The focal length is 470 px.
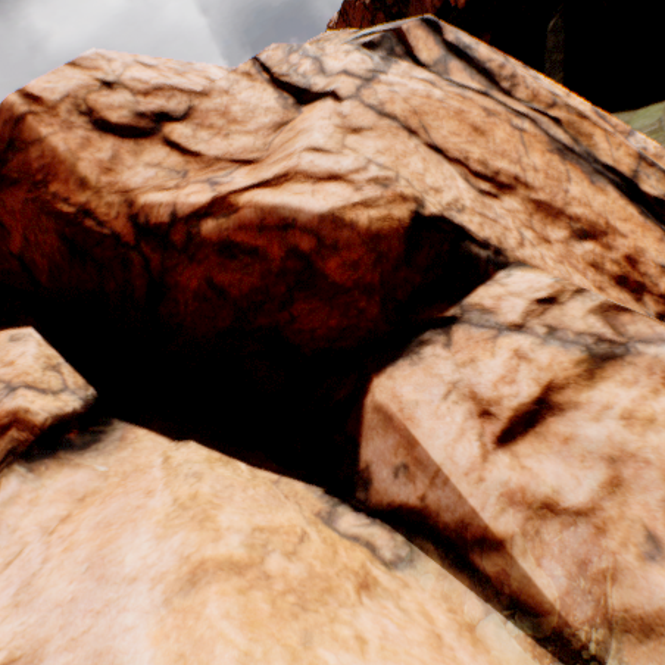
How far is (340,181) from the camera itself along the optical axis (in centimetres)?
550

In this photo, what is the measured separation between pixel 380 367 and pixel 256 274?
5.61 feet

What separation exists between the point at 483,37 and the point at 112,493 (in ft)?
112

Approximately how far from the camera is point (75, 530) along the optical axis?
3.83m

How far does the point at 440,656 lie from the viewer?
120 inches

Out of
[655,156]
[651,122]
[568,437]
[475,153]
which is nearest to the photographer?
[568,437]

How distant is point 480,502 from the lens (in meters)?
3.91

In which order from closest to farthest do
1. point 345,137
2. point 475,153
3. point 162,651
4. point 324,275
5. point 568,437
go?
point 162,651, point 568,437, point 324,275, point 345,137, point 475,153

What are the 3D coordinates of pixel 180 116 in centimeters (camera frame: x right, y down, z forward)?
(-226, -320, 673)

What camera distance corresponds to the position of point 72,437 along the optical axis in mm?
4845

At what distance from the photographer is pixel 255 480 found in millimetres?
4654

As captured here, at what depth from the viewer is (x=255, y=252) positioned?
5.24m

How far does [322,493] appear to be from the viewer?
478 cm

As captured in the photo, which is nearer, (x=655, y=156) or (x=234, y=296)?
(x=234, y=296)

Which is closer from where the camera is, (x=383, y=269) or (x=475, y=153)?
(x=383, y=269)

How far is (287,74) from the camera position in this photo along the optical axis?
7.71m

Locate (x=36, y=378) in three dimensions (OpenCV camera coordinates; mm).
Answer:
(-3175, 487, 4887)

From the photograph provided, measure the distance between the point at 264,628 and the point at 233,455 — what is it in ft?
7.91

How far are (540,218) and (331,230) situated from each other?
3707mm

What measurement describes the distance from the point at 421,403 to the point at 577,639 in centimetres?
204

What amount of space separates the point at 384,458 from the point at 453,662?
6.05 ft

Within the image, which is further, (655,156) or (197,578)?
(655,156)

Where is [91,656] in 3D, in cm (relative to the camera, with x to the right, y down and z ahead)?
(-134, 180, 262)
